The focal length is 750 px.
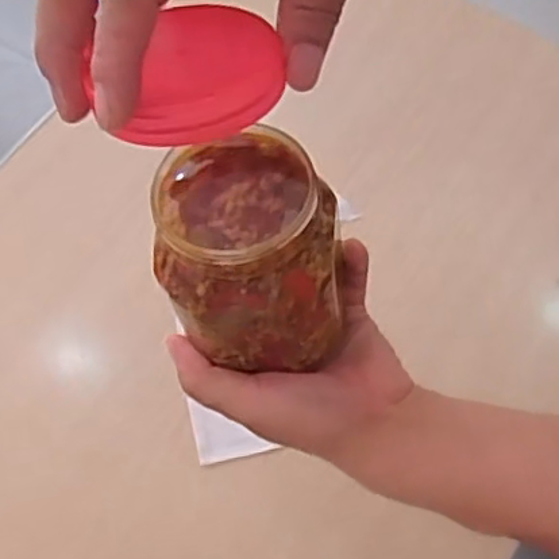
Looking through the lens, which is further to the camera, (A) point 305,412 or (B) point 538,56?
(B) point 538,56

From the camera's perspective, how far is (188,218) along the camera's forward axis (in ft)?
1.02

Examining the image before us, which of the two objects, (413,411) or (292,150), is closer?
(292,150)

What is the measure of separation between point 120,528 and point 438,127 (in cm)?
43.7

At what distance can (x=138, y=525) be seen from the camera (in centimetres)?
55.7

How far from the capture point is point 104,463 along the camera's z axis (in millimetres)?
577

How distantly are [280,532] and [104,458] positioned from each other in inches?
5.66

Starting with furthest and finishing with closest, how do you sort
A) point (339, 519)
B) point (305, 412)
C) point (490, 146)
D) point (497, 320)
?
point (490, 146) → point (497, 320) → point (339, 519) → point (305, 412)

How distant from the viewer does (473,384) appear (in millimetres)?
591

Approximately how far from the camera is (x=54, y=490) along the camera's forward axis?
1.868 ft

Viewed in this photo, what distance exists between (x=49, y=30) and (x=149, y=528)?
0.40 meters

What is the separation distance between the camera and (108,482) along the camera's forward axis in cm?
57.0

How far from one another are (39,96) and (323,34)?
151.0 centimetres

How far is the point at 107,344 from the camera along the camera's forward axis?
2.044 ft

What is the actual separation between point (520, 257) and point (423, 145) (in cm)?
13.8

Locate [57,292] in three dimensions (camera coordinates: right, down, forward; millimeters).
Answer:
(-179, 11, 640)

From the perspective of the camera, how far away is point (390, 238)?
25.36 inches

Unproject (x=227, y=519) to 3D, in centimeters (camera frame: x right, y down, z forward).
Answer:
(-3.8, 17.7, 55.6)

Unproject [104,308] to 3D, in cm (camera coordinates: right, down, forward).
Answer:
(-14.1, 2.5, 63.4)

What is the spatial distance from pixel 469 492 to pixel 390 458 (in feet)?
0.13

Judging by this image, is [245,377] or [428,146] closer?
[245,377]

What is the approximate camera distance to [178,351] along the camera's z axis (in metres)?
0.38

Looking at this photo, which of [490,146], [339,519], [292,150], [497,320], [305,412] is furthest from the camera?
[490,146]
